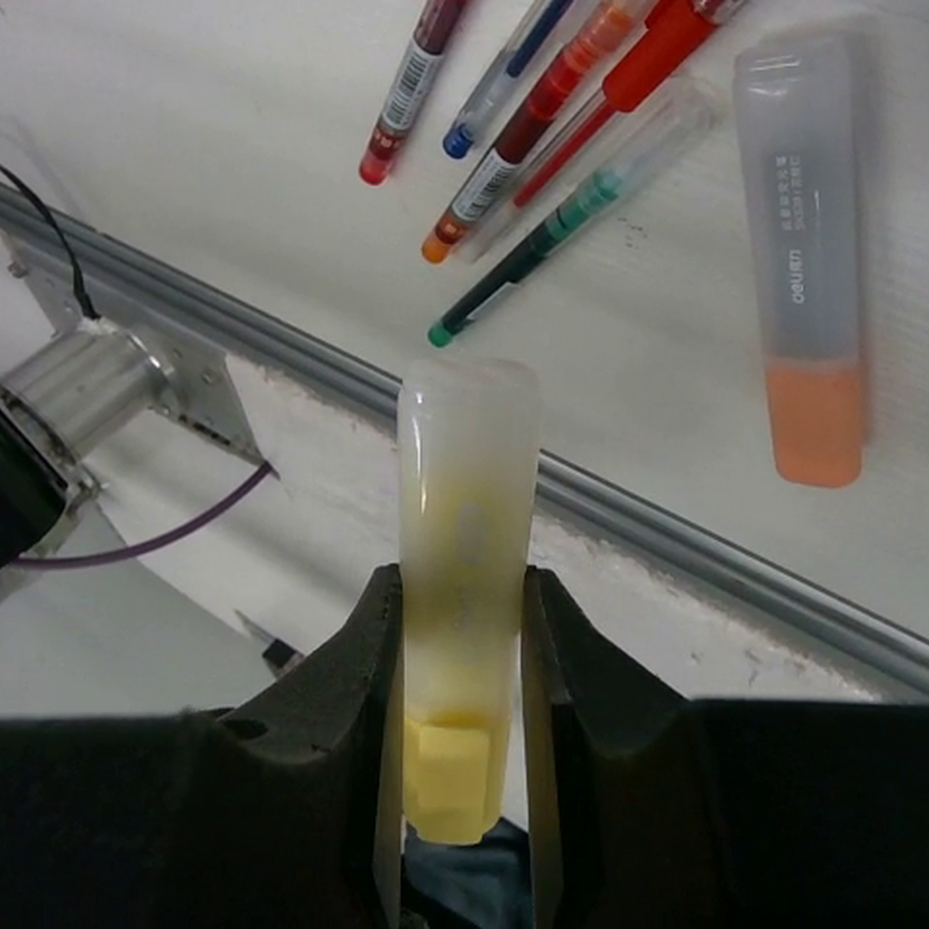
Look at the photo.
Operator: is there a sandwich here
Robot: No
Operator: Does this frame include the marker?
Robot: Yes
